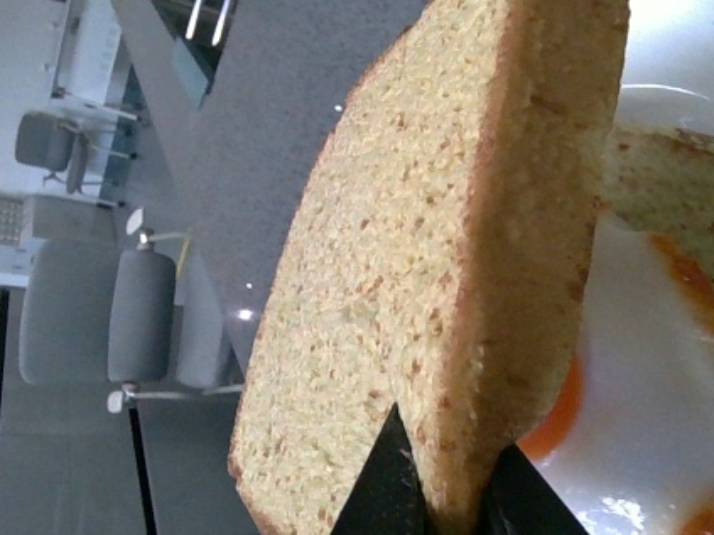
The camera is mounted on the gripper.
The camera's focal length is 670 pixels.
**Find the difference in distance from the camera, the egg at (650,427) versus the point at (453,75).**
about 0.04 meters

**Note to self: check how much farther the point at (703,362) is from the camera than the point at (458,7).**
about 0.03 meters

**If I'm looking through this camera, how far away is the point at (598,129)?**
about 0.08 meters

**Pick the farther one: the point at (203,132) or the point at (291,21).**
the point at (203,132)

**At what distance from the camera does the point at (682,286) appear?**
about 0.14 meters

